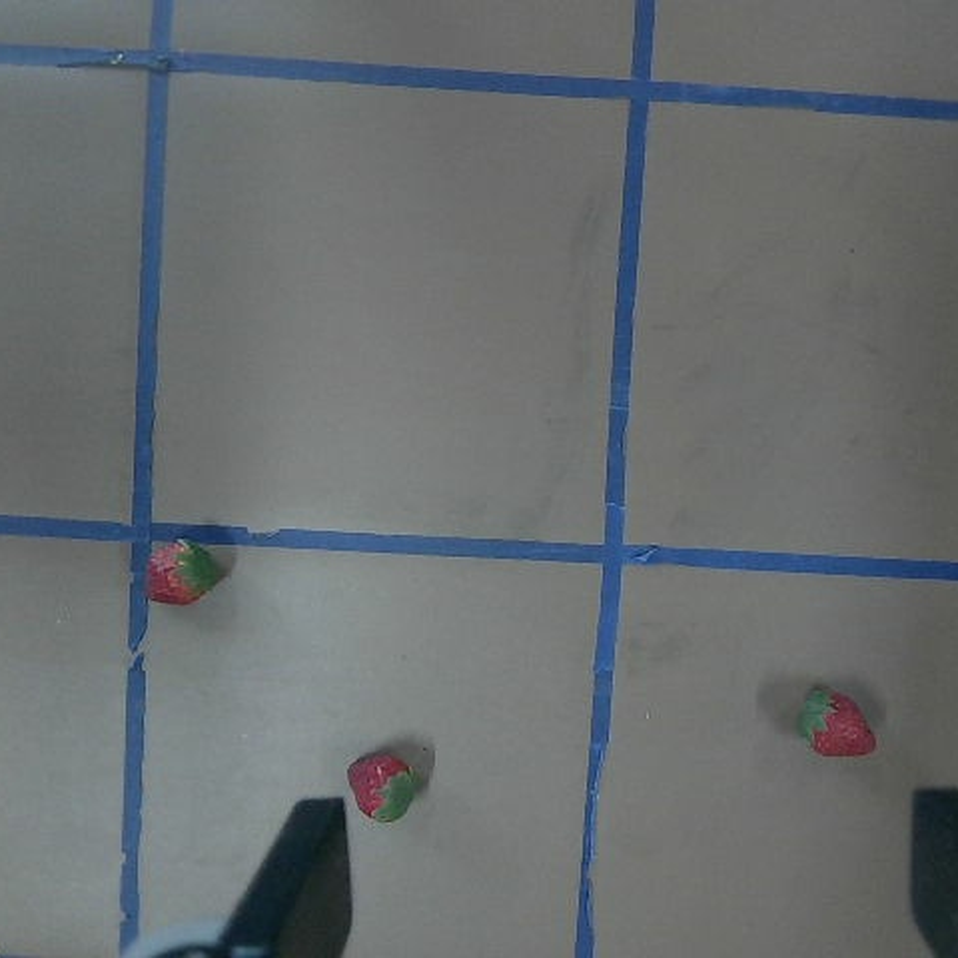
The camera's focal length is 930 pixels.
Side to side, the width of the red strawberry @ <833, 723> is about 32 millimetres.
